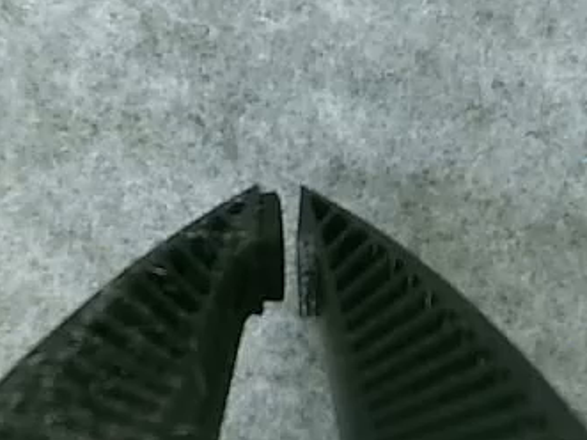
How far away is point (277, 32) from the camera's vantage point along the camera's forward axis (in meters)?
0.133

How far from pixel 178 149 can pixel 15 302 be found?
0.124 feet

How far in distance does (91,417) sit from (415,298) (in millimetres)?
42

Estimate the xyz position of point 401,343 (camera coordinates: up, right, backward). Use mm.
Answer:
(-15, 13, -98)

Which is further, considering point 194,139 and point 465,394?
point 194,139

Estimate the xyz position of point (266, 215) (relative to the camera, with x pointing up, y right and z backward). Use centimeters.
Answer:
(0.1, -0.4, -12.2)

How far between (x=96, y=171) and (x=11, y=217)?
16 millimetres

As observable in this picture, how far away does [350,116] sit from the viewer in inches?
5.28

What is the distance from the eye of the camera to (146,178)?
0.447ft

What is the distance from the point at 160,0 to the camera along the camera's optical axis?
13.3 centimetres

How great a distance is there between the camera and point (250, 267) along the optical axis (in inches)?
4.54

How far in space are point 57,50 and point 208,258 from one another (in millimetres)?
49

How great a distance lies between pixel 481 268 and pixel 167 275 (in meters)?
0.056

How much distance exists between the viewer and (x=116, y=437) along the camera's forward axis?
3.37 inches

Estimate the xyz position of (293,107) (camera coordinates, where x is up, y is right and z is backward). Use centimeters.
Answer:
(1.9, 0.0, -13.4)

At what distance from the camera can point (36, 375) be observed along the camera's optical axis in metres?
0.092

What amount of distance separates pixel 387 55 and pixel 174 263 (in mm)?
51

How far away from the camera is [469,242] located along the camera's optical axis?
0.446 ft

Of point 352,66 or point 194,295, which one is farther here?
point 352,66

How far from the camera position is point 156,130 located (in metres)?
0.135

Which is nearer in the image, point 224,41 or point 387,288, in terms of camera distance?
point 387,288
